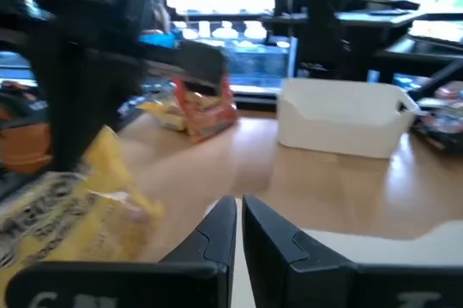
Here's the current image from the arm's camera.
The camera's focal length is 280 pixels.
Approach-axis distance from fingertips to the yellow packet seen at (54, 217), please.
0.070 m in the pointing direction.

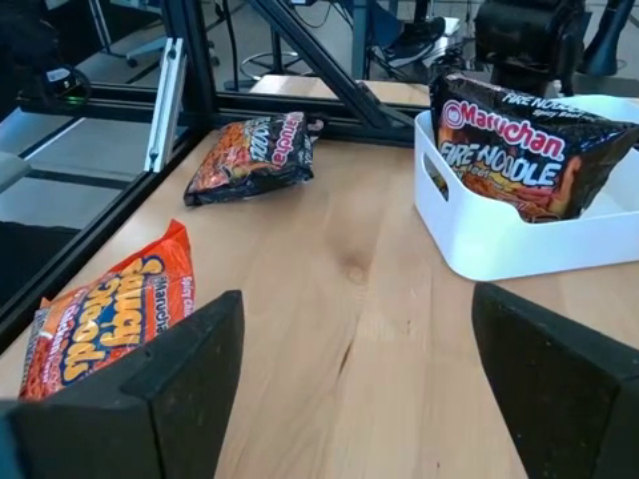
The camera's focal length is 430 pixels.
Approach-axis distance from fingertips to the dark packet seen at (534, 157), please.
0.193 m in the pointing direction.

